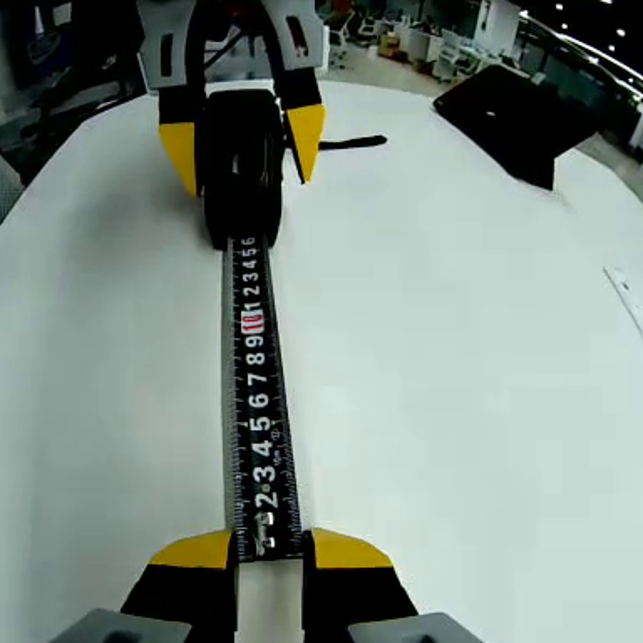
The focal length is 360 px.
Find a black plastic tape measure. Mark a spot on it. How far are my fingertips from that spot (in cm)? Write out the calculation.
Where the fingertips would meet: at (282, 515), depth ≈ 12.5 cm
Black plastic tape measure: at (265, 508), depth ≈ 11.8 cm
Ahead = object depth − fingertip depth = 11.8 − 12.5 = -0.7 cm
Right of the fingertips ≈ -0.6 cm
Down from the fingertips ≈ -0.7 cm
Total distance = √(ahead² + right² + down²) = √((-0.7)² + (-0.6)² + (-0.7)²) = 1.2 cm
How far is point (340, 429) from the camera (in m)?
0.149
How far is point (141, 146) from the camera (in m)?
0.304
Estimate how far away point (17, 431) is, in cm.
14.3
